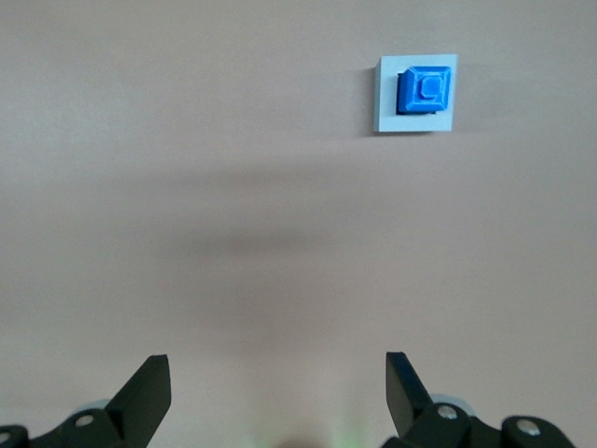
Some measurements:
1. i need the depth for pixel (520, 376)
0.602m from the camera.
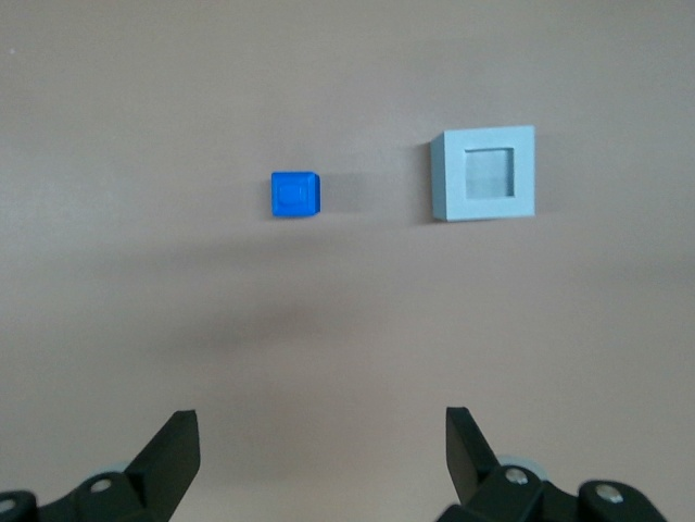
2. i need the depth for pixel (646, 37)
0.478m from the camera.
